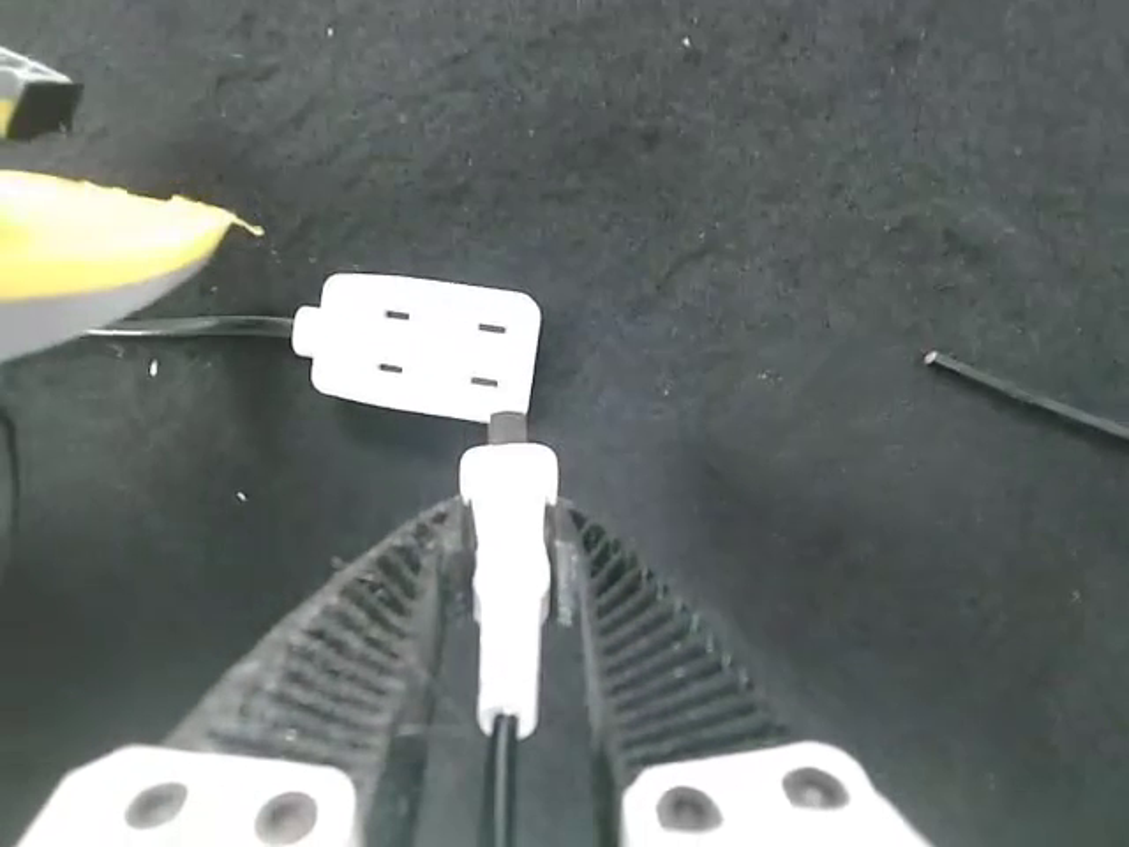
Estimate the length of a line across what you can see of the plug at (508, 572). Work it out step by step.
True span ≈ 4.1 cm
Edges: (508, 445), (508, 713)
Span in pixels = 713 - 445 = 268 px
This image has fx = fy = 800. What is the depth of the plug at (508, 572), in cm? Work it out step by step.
Depth = focal length · true span / span in pixels = 800 · 4.1 / 268 = 12.2 cm
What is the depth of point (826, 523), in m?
0.199
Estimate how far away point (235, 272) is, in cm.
19.7
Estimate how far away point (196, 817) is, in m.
0.070
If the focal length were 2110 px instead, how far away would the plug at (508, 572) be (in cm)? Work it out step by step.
Depth = focal length · true span / span in pixels = 2110 · 4.1 / 268 = 32.3 cm
